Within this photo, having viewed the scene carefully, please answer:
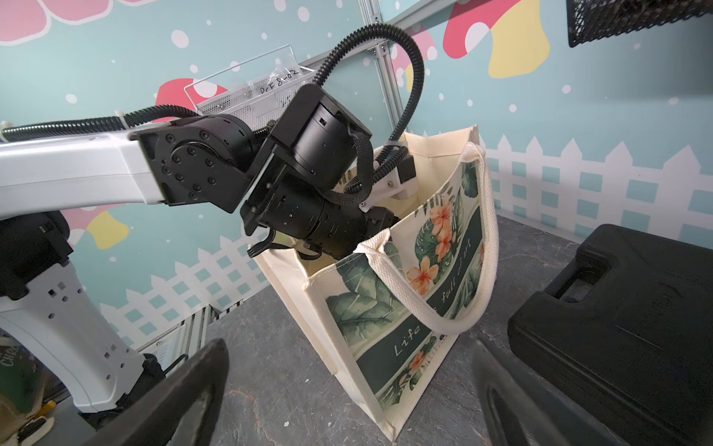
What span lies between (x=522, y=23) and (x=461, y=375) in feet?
1.690

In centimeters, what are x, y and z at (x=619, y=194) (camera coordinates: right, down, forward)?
(42.6, -3.2, 39.4)

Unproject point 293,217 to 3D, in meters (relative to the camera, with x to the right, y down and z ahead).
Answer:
(-0.052, 0.001, 0.227)

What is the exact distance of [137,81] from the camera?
513 millimetres

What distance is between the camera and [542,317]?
30.1cm

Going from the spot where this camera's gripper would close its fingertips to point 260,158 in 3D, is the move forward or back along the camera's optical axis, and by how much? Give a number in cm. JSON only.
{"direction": "forward", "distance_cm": 10.3}

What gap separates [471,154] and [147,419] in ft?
0.971

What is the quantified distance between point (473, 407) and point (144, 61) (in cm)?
79.9

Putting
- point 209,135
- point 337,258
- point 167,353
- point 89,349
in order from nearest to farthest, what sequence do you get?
point 209,135, point 337,258, point 89,349, point 167,353

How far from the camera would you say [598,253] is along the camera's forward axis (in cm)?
34.2

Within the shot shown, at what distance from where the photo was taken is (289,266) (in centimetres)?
26.5

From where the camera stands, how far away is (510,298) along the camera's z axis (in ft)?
1.329

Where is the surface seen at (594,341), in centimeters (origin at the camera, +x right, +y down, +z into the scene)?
(26.0, 12.4, 26.5)

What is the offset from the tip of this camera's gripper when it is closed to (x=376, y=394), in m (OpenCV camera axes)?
(0.028, 0.137, 0.186)

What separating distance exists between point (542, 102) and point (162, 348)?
965mm

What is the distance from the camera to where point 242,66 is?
0.579 m

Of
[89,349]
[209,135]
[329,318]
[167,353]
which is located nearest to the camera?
[209,135]

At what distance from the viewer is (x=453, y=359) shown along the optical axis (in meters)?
0.361

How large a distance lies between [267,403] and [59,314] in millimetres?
301

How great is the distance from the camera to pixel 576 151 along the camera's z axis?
418 millimetres

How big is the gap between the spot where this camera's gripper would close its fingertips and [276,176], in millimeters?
156

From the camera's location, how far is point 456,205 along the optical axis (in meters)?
0.275

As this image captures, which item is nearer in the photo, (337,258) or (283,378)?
(337,258)

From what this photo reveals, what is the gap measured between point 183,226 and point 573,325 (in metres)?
0.761

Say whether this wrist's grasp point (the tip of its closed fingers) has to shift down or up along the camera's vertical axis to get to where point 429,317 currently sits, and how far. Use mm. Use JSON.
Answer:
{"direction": "down", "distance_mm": 37}

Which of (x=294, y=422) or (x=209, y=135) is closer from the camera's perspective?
(x=209, y=135)
